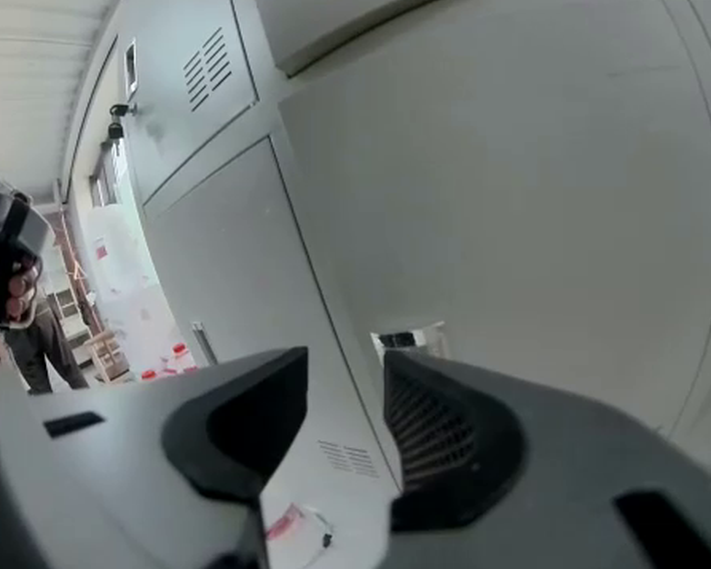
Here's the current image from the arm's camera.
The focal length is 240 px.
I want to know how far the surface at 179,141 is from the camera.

about 0.185 m

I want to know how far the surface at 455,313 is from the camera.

about 0.132 m

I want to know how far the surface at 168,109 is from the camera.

about 0.176 m

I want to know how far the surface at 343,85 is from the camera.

about 0.103 m

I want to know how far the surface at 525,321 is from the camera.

about 0.122 m

